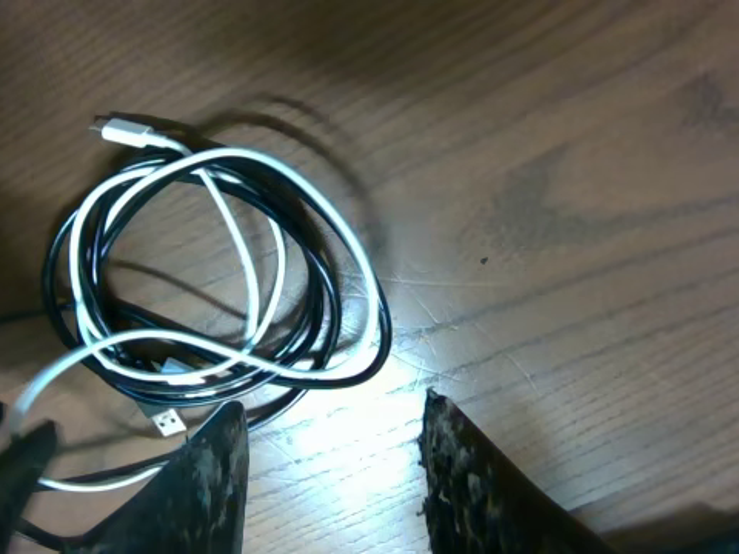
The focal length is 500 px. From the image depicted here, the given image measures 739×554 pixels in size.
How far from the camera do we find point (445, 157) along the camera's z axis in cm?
19.9

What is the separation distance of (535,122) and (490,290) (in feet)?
0.23

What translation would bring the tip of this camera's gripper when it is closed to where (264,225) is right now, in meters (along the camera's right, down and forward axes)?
(-0.035, -0.056, 0.108)

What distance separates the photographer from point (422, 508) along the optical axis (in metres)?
0.24

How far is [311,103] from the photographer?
0.19m

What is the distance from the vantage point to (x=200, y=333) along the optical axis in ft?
0.70

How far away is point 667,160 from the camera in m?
0.20

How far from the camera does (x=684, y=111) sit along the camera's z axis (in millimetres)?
200

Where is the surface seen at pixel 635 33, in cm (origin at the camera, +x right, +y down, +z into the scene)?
(9.7, -9.0, 19.1)

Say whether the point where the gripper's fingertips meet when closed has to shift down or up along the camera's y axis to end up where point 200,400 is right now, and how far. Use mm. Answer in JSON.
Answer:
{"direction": "down", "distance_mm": 20}

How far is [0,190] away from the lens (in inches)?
7.57

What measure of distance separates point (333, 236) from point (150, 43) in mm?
102

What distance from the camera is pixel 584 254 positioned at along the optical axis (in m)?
0.21

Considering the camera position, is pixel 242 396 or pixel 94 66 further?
pixel 242 396

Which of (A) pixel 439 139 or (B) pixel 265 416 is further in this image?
(B) pixel 265 416

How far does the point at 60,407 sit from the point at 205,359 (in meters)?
0.08

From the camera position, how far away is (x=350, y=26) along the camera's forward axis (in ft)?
0.60

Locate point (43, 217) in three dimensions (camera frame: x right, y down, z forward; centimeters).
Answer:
(-13.6, -2.5, 19.6)

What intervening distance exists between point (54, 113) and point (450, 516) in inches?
7.85

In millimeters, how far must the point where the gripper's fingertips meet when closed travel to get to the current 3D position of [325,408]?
135

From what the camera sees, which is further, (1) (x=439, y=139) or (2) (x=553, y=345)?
(2) (x=553, y=345)

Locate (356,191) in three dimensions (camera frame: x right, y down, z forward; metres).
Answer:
(-0.006, -0.034, 0.201)

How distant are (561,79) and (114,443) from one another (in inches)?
9.79

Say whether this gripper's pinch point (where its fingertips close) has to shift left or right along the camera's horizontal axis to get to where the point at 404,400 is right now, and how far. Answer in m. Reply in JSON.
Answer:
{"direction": "right", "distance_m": 0.024}

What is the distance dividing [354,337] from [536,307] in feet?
0.26
